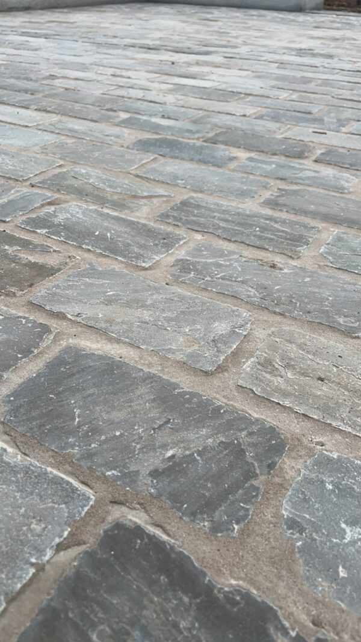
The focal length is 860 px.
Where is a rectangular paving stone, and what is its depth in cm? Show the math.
Location: (150, 315)
Edges: (44, 290), (240, 340)
Size in the image = √((240 - 44)² + (340 - 290)²) = 202 px
Physical size ≈ 18.5 cm
Depth = focal length × physical size / size in the image = 860 × 18.5 / 202 = 78.8 cm
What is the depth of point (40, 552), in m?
0.57
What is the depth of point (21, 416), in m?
0.66
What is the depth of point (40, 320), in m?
0.76
